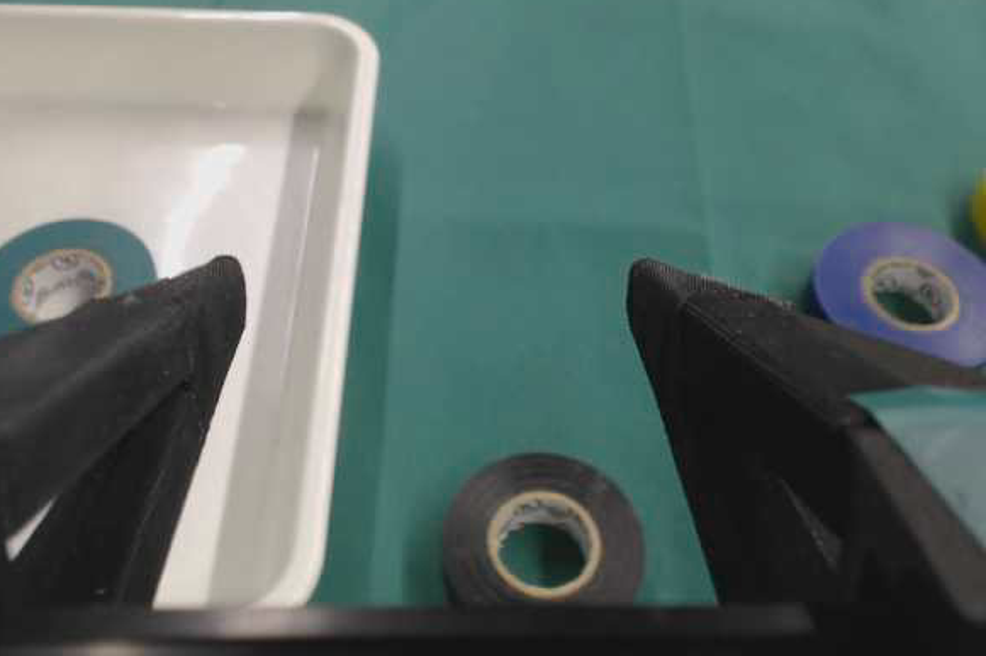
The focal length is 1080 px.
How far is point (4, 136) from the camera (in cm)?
50.6
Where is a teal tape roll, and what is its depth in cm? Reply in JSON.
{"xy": [60, 265], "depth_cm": 43.6}
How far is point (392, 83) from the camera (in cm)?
53.5
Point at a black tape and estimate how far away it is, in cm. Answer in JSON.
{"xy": [538, 487], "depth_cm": 37.3}
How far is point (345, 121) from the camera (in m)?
0.476
